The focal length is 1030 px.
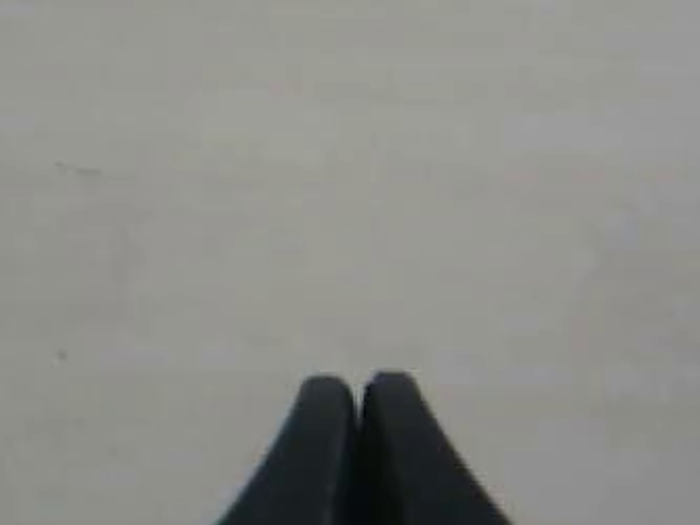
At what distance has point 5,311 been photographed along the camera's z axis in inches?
15.69

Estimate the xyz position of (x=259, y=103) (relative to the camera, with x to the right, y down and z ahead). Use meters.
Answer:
(-0.046, -0.080, 0.519)

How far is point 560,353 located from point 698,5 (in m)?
0.33

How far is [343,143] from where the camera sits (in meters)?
0.49

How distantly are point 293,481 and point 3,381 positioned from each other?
30.2 centimetres

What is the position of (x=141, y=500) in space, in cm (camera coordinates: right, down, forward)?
(-6.5, 7.4, 33.3)

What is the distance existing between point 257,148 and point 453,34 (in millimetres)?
158

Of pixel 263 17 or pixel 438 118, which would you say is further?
pixel 263 17

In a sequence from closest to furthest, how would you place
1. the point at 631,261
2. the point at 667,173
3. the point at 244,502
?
the point at 244,502
the point at 631,261
the point at 667,173

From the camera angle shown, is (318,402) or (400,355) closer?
(318,402)

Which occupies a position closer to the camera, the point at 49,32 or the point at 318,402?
the point at 318,402

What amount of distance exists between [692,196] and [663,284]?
0.220ft

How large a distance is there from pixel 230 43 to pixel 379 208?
173mm

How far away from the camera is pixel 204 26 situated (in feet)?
1.92

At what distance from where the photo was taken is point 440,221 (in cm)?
44.6

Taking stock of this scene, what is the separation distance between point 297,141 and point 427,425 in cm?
39.7

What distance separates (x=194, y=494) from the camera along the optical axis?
1.100 feet

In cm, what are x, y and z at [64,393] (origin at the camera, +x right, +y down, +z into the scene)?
(-9.9, 4.5, 36.7)

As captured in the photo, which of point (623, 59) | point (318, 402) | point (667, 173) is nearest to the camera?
point (318, 402)

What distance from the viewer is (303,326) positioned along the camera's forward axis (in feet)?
1.29

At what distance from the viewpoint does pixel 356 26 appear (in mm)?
589

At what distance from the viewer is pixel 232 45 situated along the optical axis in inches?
22.36

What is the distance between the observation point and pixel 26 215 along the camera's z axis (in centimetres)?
44.4
